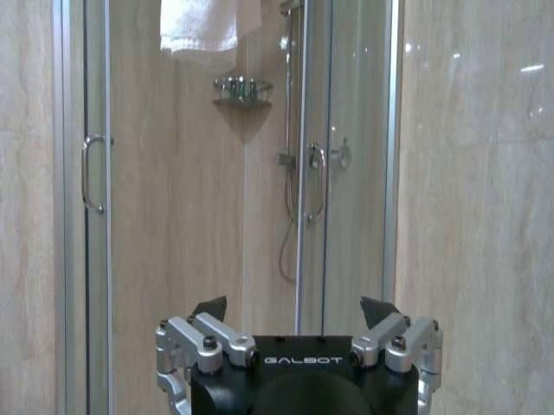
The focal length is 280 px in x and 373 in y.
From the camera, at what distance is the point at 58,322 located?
3.200 ft

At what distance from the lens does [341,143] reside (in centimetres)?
112.3

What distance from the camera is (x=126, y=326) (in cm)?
115.4

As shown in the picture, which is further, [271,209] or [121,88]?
[271,209]

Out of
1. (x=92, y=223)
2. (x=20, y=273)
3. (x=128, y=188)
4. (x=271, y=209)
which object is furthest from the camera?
(x=271, y=209)

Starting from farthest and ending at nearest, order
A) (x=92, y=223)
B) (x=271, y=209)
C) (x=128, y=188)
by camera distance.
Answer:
(x=271, y=209) > (x=128, y=188) > (x=92, y=223)

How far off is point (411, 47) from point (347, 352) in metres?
1.00

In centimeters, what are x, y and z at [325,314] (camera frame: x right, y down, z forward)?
(18.5, 31.0, 115.4)

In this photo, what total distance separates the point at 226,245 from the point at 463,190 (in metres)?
1.07

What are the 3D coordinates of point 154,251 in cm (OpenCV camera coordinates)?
(-55.4, 12.5, 123.3)

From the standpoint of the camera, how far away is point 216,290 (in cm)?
145.3

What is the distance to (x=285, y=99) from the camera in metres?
1.34

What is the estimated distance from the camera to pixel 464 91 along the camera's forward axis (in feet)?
2.77

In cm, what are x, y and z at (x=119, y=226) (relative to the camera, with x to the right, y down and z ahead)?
(-63.7, 4.0, 110.4)

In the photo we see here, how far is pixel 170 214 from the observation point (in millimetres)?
1281

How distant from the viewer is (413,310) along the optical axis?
940 millimetres

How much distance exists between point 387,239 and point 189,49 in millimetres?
778

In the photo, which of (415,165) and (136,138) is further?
(136,138)

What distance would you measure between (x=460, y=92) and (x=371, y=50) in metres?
0.32

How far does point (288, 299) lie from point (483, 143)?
2.835 ft

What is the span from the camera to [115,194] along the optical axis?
1.10 m

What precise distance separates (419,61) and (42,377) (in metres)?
1.51

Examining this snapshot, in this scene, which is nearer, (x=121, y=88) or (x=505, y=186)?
(x=505, y=186)
